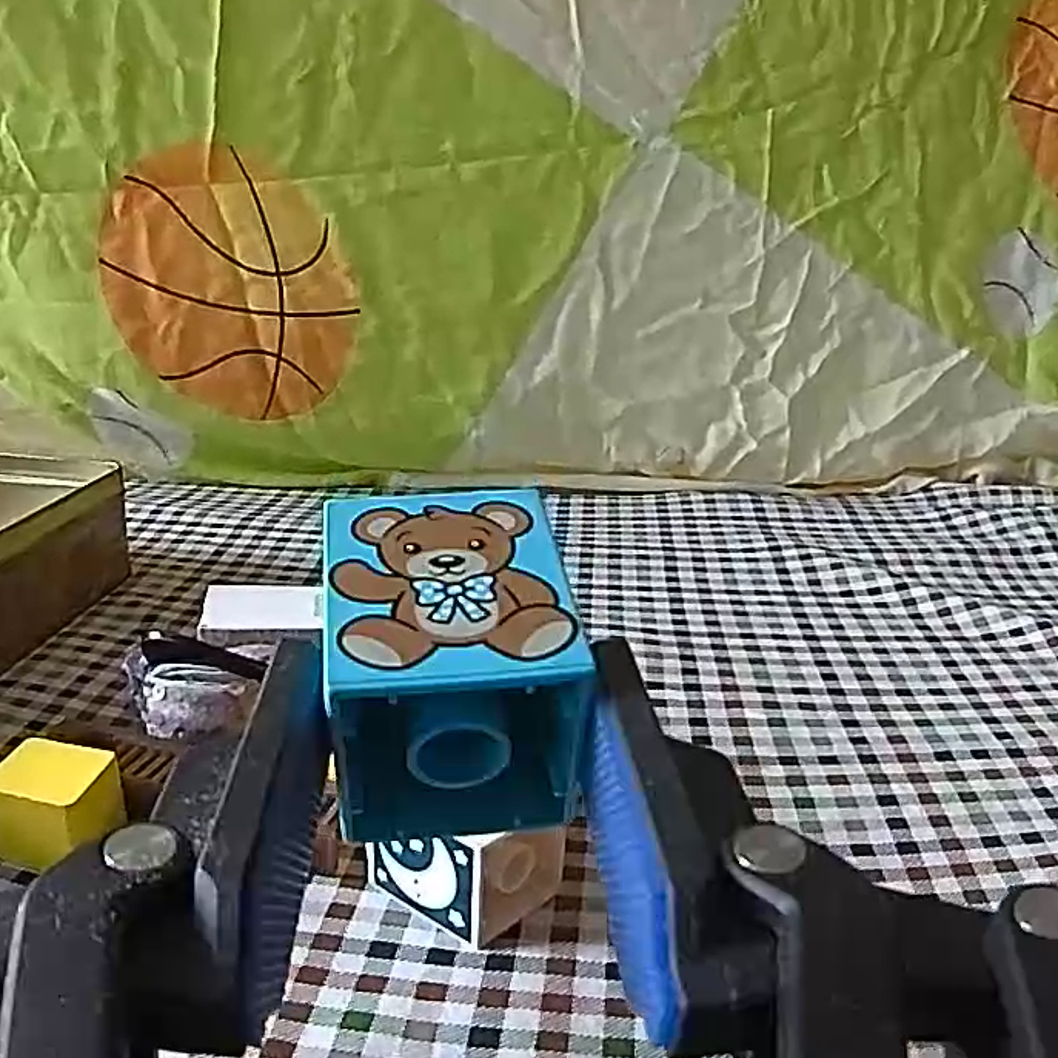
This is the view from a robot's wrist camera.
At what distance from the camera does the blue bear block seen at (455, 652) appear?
Depth: 106 millimetres.

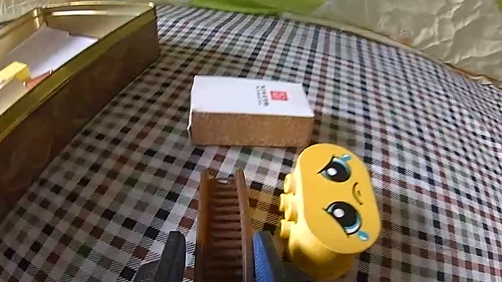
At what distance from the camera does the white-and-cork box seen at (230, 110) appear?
Depth: 167 millimetres.

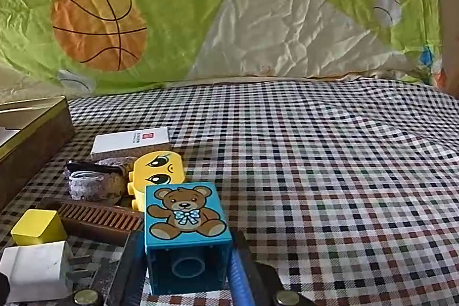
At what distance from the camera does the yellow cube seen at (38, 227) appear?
Depth: 189 millimetres.

